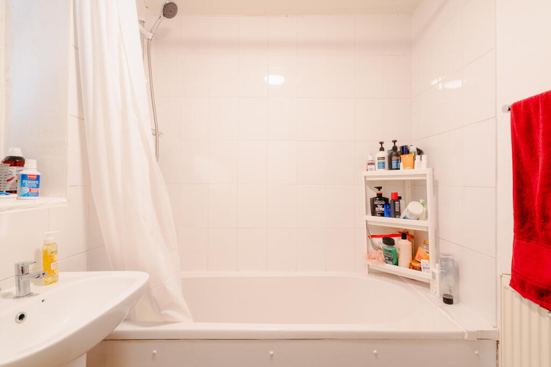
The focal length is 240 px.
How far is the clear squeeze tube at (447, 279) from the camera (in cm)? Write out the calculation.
Edge pixels: (447, 254), (449, 304)
Actual size ≈ 26.1 cm
Apparent size = √((449 - 447)² + (304 - 254)²) = 50 px
Depth = focal length · actual size / apparent size = 240 · 26.1 / 50 = 125.3 cm
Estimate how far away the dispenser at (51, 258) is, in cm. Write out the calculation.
Edge pixels: (48, 232), (51, 284)
Actual size ≈ 18.3 cm
Apparent size = √((51 - 48)² + (284 - 232)²) = 52 px
Depth = focal length · actual size / apparent size = 240 · 18.3 / 52 = 84.5 cm
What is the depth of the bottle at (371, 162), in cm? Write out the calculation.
Edge pixels: (370, 154), (370, 171)
Actual size ≈ 11.5 cm
Apparent size = 171 - 154 = 17 px
Depth = focal length · actual size / apparent size = 240 · 11.5 / 17 = 162.4 cm
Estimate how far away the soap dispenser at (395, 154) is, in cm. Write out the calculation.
Edge pixels: (394, 139), (394, 170)
Actual size ≈ 19.9 cm
Apparent size = 170 - 139 = 31 px
Depth = focal length · actual size / apparent size = 240 · 19.9 / 31 = 154.1 cm
